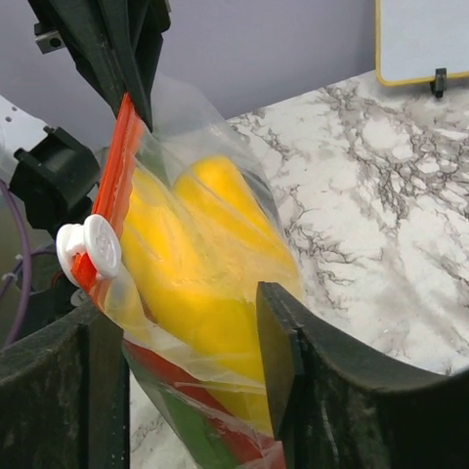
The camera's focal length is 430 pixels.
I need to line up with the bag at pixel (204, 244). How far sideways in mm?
Right 4 mm.
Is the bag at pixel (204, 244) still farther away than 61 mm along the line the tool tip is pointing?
No.
